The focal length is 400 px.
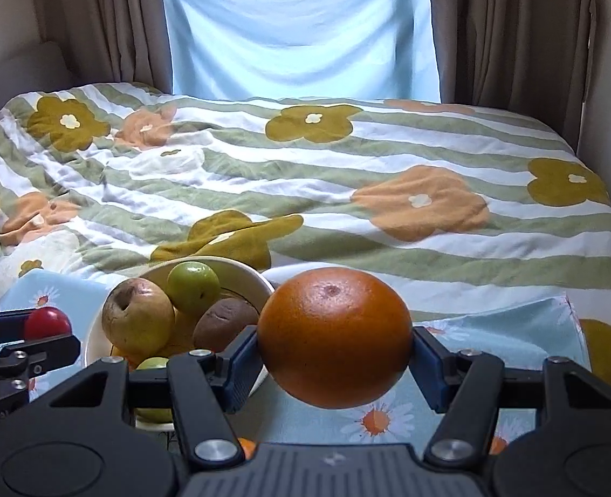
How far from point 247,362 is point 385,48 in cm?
154.0

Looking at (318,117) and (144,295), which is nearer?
(144,295)

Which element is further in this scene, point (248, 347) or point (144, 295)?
point (144, 295)

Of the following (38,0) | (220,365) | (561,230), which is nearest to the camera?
(220,365)

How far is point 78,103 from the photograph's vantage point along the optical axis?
1272 millimetres

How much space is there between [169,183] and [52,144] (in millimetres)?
525

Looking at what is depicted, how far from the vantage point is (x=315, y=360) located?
11.7cm

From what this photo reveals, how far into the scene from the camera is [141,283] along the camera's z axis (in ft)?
1.157

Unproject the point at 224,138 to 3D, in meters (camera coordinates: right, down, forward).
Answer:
(-0.238, -0.316, 1.119)

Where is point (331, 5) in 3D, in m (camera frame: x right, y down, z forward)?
(0.086, -0.917, 1.324)

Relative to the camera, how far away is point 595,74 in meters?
0.954

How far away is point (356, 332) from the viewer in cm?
11.7

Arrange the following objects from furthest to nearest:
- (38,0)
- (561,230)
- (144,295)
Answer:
(38,0)
(561,230)
(144,295)

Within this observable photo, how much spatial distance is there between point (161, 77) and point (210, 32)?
1.000ft

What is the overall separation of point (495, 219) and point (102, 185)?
1021 mm

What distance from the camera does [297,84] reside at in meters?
1.537

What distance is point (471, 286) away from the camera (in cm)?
62.4

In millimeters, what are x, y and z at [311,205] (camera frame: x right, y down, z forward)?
(12, -92, 855)

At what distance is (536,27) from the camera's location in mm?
1032

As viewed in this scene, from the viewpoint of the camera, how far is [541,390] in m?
0.078

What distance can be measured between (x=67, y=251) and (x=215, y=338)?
688mm

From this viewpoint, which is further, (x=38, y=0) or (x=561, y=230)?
(x=38, y=0)
